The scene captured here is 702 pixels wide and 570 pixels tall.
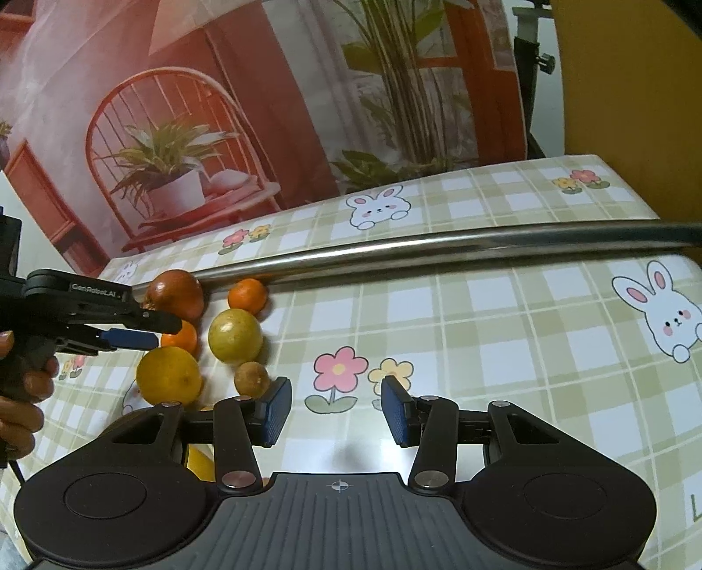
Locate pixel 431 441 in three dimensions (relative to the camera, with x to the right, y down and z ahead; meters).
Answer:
(0.023, 0.032, 0.072)

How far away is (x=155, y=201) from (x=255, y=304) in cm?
53.7

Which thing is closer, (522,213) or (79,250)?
(522,213)

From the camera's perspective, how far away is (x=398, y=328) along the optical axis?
244 mm

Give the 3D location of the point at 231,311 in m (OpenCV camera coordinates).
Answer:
(-0.088, 0.003, 0.261)

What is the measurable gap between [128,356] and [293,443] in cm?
25.9

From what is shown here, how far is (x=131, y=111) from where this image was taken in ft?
1.54

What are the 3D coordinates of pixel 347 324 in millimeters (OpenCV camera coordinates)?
(8, 13, 264)

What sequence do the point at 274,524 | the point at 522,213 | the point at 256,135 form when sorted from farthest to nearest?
the point at 256,135 > the point at 522,213 > the point at 274,524

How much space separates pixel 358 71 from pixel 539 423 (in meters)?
0.56

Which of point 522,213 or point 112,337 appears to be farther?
point 522,213

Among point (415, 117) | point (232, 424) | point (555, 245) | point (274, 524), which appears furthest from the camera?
point (415, 117)

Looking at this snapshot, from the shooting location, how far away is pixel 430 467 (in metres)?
0.06

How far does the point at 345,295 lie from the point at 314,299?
3.0cm

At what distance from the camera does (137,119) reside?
1.584 ft

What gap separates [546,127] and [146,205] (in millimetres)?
1056

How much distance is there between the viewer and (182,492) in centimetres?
4.9

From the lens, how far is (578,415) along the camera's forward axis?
5.92 inches

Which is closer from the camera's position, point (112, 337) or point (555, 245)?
point (555, 245)

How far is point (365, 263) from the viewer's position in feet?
0.91

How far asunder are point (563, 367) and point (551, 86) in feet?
2.67

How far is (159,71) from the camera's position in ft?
1.37

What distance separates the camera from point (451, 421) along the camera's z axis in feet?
0.27
